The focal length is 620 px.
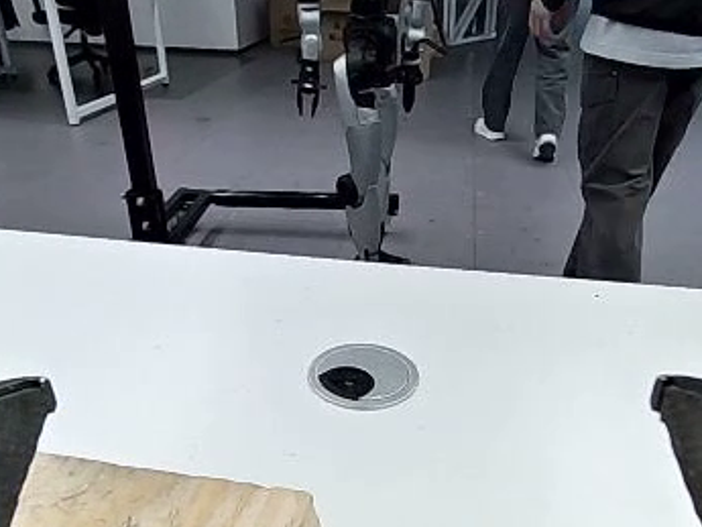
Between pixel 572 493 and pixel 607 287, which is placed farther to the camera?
pixel 607 287

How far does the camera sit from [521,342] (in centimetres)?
35.2

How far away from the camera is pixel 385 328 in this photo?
365 mm

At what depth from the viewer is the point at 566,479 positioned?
10.08 inches

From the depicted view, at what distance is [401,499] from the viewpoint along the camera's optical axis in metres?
0.245

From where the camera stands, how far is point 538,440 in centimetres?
27.8

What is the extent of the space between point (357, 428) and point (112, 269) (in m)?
0.234

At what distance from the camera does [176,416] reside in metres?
0.293

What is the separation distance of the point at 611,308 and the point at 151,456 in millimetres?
285

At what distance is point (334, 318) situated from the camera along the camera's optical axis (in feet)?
1.230

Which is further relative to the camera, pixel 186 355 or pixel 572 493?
pixel 186 355

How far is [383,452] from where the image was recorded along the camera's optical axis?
27.0cm

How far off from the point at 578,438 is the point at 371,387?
4.08 inches

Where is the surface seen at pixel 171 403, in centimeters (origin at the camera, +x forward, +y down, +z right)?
(30.1, 7.0, -8.9)

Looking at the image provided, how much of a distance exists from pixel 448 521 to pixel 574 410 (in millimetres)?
100

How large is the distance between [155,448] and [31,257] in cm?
24.0

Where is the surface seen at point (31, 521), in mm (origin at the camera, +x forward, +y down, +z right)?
(202, 88, -109)

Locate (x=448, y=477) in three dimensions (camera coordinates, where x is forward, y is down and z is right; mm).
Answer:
(257, 93, 42)

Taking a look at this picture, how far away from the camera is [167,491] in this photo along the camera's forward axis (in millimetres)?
215

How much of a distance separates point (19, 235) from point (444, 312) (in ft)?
1.080
